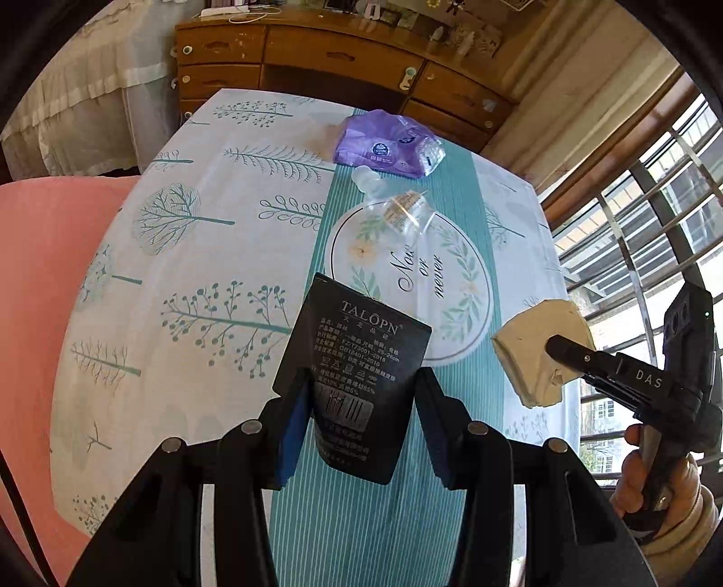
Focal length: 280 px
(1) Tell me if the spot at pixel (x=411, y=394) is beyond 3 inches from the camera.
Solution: yes
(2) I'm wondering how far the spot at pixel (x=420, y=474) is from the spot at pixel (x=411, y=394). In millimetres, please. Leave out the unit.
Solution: 158
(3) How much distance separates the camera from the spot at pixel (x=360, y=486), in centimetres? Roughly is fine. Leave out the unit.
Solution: 20
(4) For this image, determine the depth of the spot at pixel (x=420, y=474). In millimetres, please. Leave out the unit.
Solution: 216
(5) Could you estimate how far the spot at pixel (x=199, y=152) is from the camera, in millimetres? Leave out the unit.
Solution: 273
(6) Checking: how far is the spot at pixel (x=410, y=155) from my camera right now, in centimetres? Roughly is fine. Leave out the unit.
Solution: 34
